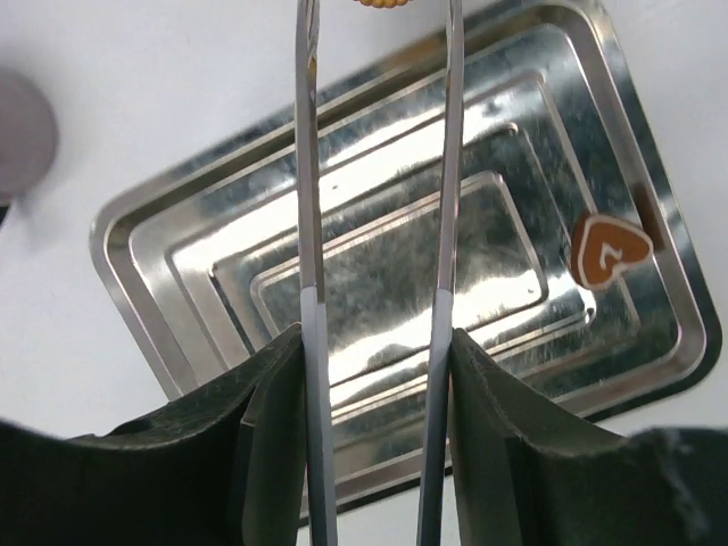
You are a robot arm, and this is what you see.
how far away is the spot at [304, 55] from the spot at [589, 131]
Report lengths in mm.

173 millimeters

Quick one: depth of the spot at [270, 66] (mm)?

305 millimeters

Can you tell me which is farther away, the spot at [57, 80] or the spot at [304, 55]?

the spot at [57, 80]

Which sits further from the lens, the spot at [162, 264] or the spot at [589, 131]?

the spot at [162, 264]

